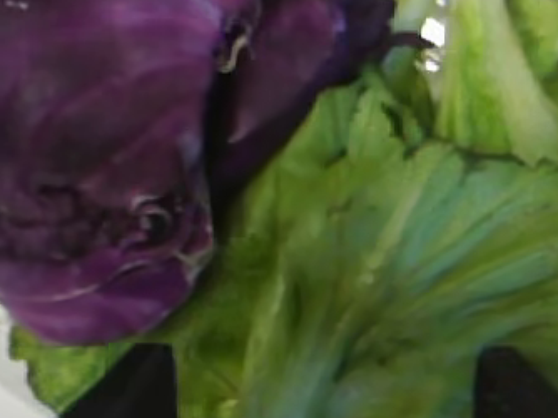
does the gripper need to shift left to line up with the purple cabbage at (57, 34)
yes
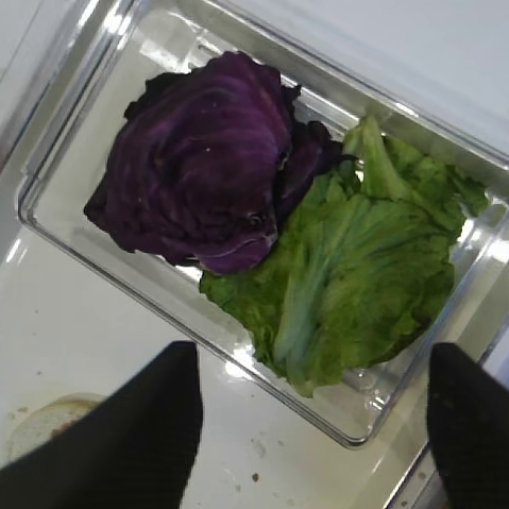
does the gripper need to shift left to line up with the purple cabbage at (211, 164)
yes
